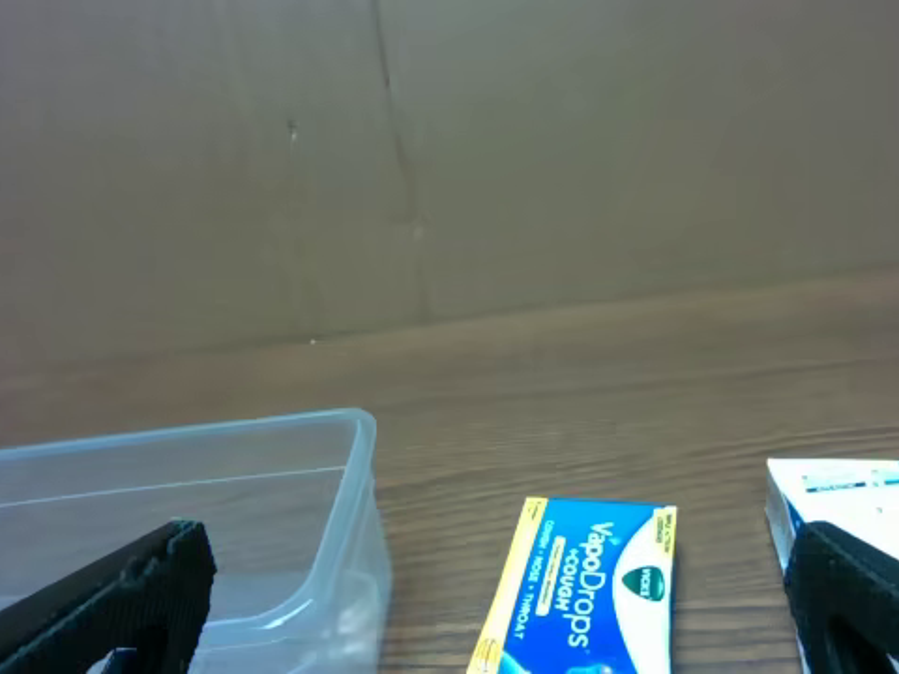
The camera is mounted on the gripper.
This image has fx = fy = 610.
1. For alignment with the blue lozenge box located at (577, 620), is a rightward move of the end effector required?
Yes.
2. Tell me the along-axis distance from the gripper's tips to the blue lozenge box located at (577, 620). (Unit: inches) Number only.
4.4
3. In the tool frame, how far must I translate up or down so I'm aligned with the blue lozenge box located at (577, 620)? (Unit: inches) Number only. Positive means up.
-5.7
